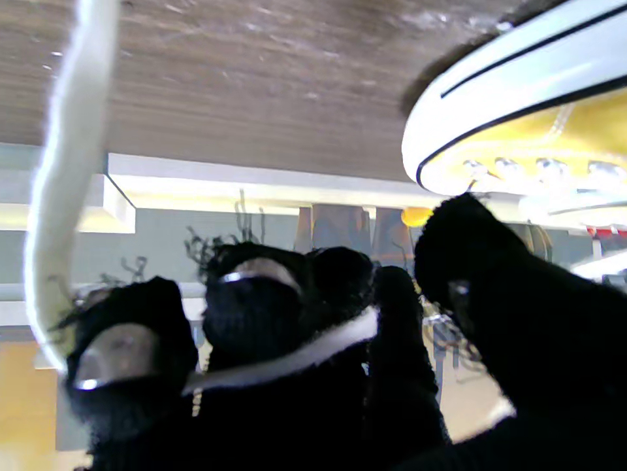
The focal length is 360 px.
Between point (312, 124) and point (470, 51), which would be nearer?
point (470, 51)

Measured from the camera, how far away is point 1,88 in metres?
0.162

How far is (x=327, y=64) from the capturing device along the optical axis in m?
0.143

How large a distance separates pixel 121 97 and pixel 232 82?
0.210 feet

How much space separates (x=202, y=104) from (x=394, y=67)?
0.099 metres

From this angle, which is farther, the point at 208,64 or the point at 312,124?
the point at 312,124

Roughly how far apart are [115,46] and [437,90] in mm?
131

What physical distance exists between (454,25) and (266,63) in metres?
0.067

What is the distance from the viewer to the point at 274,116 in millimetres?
198

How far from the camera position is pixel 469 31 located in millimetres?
123

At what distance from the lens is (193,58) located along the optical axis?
0.138 m

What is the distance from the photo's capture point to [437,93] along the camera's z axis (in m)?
0.159

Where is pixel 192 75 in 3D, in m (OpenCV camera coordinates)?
(-0.053, -0.070, 0.152)

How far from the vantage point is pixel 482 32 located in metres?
0.124

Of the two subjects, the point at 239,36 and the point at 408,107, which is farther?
the point at 408,107

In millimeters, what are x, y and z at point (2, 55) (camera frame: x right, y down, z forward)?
(-127, -74, 132)

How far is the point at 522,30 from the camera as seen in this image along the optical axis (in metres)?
0.123

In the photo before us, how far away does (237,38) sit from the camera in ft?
0.410

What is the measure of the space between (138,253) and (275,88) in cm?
29.9

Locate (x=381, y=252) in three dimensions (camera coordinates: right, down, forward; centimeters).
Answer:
(8.9, 2.4, 49.5)

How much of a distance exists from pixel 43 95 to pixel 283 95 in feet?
0.411
